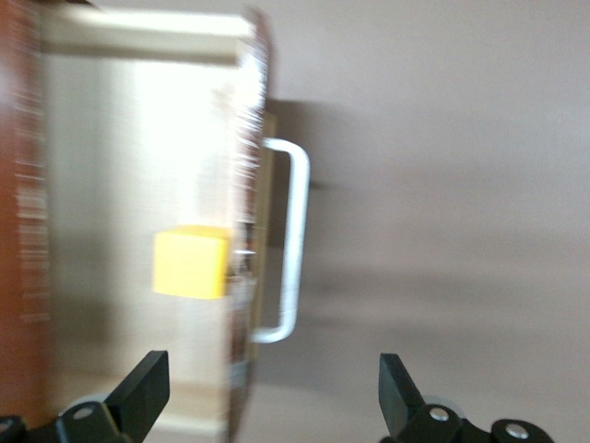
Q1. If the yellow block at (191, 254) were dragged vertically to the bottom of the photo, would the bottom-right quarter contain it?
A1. no

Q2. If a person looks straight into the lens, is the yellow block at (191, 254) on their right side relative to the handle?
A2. yes

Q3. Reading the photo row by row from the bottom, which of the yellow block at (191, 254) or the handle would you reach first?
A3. the yellow block

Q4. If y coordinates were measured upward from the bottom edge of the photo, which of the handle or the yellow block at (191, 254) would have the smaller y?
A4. the yellow block

